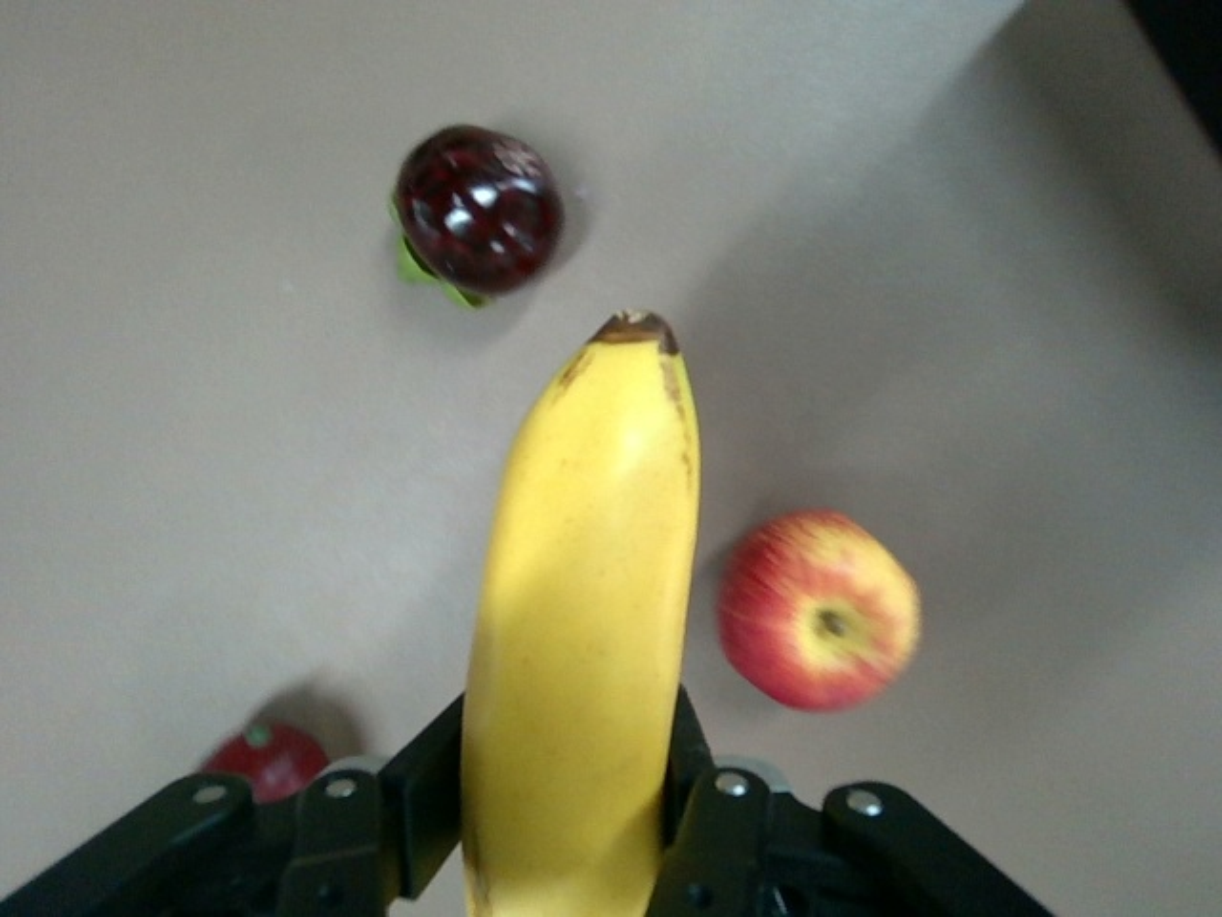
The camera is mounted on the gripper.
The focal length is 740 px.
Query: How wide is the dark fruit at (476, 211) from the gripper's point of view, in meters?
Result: Close to 0.059 m.
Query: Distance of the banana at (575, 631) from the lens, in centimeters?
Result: About 12.0 cm from the camera.
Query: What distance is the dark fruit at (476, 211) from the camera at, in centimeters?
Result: That's 25.3 cm.
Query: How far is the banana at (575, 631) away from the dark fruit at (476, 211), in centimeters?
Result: ~18.0 cm
